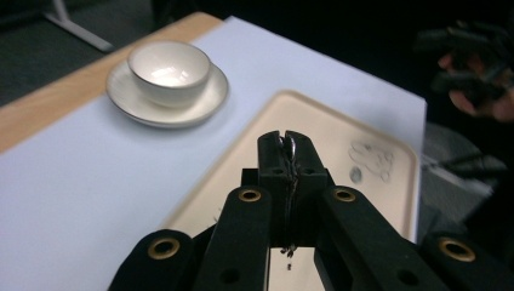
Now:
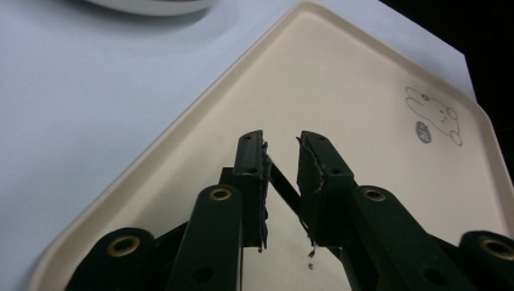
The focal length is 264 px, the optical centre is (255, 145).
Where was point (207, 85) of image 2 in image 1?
[214, 160]
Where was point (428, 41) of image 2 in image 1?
[391, 95]
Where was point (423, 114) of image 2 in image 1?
[360, 161]
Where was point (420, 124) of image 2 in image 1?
[355, 169]
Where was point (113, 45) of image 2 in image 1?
[168, 144]
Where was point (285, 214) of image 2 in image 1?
hidden
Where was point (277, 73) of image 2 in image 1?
[255, 147]
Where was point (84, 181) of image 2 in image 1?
[159, 213]
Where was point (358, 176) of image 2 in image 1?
hidden
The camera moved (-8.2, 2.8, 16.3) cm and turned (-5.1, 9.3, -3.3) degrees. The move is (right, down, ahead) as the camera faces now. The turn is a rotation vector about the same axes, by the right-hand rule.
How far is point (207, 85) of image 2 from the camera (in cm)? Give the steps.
Same point in image 1: (214, 160)
Lens distortion: small
Without the rotation = (214, 160) rotated by (5.1, -9.3, 3.3) degrees = (168, 133)
Disparity in y = 133 - 85 = 48 px
Pixels from centre = 133 - 145 = -12 px
Depth = (focal length * move down - pixels from centre * move ahead) / disparity = (264 * 2.8 - (-12) * 16.3) / 48 = (739.2 - (-195.6)) / 48 = 934.8 / 48 = 19.5 cm
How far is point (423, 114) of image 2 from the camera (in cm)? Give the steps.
Same point in image 1: (360, 161)
Lens distortion: small
Without the rotation = (360, 161) rotated by (5.1, -9.3, 3.3) degrees = (312, 142)
Disparity in x = 312 - 423 = -111 px
Pixels from centre = 312 - 255 = 57 px
Depth = (focal length * move right - pixels from centre * move ahead) / disparity = (264 * (-8.2) - 57 * 16.3) / (-111) = (-2164.8 - 929.1) / (-111) = -3093.9 / (-111) = 27.9 cm
